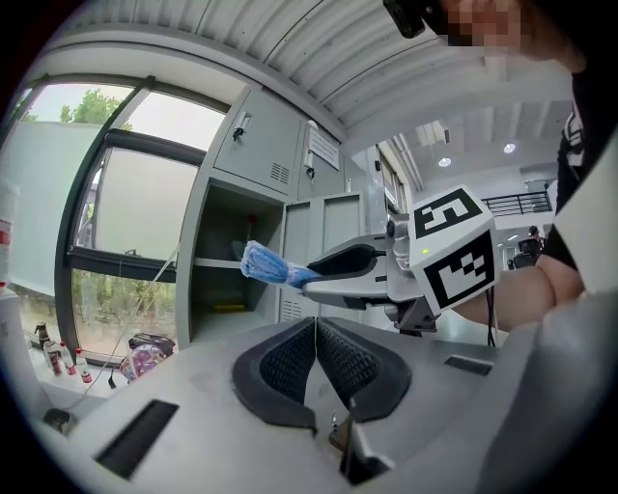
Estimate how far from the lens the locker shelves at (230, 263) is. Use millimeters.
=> 391
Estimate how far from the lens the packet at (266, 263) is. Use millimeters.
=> 155
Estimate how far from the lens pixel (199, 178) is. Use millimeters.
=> 297
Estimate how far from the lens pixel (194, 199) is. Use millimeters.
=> 291
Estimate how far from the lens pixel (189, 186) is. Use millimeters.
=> 805
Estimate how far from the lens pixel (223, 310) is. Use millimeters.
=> 542
